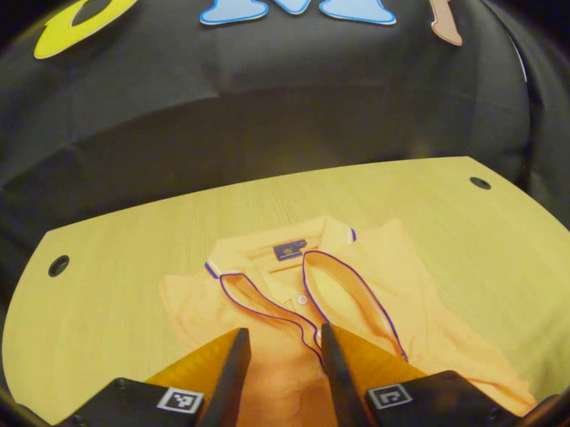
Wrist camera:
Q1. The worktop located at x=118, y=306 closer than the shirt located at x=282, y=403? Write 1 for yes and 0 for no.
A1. 0

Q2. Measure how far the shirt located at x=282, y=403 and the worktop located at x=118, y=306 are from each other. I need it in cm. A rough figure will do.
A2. About 22 cm.

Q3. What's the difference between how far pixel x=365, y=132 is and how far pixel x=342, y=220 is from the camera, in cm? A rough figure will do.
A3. About 13 cm.

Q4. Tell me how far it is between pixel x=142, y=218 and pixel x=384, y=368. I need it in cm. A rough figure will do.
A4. About 42 cm.

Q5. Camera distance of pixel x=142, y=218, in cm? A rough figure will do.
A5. About 37 cm.

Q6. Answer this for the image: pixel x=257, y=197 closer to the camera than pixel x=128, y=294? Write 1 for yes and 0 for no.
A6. 0

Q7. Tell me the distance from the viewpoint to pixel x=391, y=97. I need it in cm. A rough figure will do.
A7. About 40 cm.

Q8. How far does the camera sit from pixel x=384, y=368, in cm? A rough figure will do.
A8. About 8 cm.

